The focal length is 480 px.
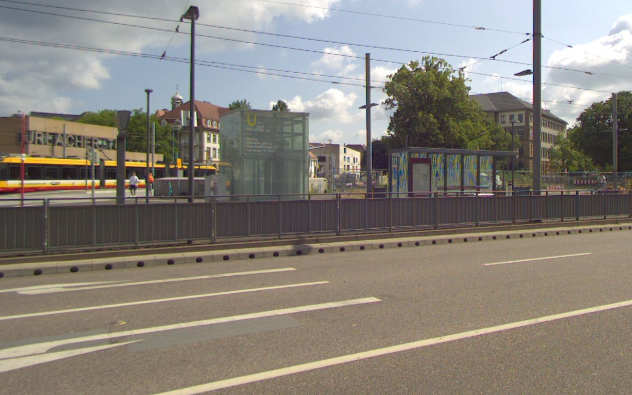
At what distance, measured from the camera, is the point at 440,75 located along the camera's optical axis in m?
76.6

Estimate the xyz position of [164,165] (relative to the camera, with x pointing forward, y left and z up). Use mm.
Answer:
(65764, 19958, 4145)

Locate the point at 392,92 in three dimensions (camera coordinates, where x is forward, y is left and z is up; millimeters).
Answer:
(75579, -12450, 16258)

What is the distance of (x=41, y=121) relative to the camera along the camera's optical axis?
183 ft

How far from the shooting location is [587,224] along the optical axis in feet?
46.0

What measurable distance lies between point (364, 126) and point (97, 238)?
1604 centimetres

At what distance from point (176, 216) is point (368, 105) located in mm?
15280

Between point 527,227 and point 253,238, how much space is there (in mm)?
7881

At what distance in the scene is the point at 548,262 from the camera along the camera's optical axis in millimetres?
7907

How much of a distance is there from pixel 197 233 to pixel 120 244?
1381 millimetres

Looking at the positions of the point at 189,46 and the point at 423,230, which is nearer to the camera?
the point at 189,46

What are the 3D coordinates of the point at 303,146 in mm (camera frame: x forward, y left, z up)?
(22733, 555, 2326)

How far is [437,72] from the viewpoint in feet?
248

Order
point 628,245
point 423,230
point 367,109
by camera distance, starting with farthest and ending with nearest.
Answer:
point 367,109 → point 423,230 → point 628,245

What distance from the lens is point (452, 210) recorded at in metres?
12.5

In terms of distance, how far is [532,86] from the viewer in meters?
13.9

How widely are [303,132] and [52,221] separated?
14.7 m

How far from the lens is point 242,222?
33.9 feet

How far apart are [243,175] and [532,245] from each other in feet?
45.3

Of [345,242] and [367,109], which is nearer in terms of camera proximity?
[345,242]

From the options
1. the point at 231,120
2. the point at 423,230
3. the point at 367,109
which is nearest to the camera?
the point at 423,230

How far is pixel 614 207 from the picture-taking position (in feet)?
50.6
